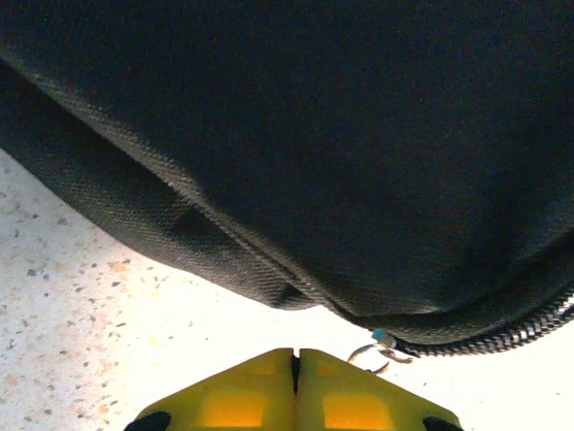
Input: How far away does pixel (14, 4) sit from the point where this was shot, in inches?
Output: roughly 4 in
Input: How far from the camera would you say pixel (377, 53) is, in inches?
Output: roughly 5 in
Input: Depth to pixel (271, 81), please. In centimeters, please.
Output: roughly 11 cm
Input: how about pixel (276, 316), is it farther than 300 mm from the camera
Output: nope
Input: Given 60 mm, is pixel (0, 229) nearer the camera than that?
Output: nope
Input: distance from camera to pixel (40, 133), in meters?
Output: roughly 0.12 m
